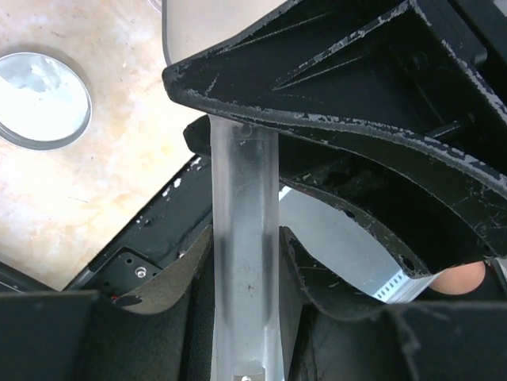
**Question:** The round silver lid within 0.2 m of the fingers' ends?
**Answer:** No.

